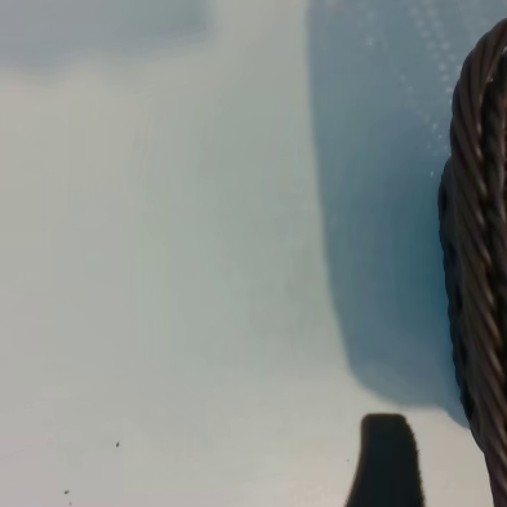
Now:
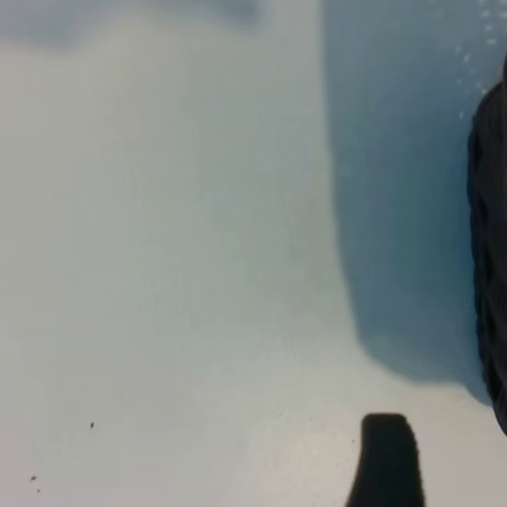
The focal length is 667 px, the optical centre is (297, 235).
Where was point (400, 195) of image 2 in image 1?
[381, 240]
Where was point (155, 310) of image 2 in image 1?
[170, 341]
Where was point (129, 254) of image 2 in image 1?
[149, 292]
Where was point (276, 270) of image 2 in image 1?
[275, 305]
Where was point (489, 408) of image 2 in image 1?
[467, 429]
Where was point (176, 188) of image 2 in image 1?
[188, 236]
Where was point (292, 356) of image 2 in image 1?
[290, 382]
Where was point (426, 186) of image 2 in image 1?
[403, 232]
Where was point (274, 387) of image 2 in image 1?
[274, 410]
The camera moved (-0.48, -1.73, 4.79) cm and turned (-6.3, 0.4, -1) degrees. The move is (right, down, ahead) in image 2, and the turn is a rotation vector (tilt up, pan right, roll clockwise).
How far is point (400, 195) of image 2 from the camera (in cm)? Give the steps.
Match in image 1: (381, 240)
Lens distortion: small
Corrected for the turn = (381, 240) rotated by (6.3, -0.4, 1) degrees = (377, 168)
Shift in y = 168 - 195 = -27 px
Pixels from centre = 168 - 235 = -67 px
Depth = (focal length * move down - pixels from centre * move ahead) / shift = (667 * (-1.73) - (-67) * 4.79) / (-27) = (-1153.91 - (-320.93)) / (-27) = -832.98 / (-27) = 30.9 cm
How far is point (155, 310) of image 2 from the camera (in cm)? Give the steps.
Match in image 1: (170, 341)
Lens distortion: small
Corrected for the turn = (170, 341) rotated by (6.3, -0.4, 1) degrees = (165, 265)
Shift in y = 265 - 310 = -45 px
Pixels from centre = 265 - 235 = 30 px
Depth = (focal length * move down - pixels from centre * move ahead) / shift = (667 * (-1.73) - 30 * 4.79) / (-45) = (-1153.91 - 143.7) / (-45) = -1297.61 / (-45) = 28.8 cm
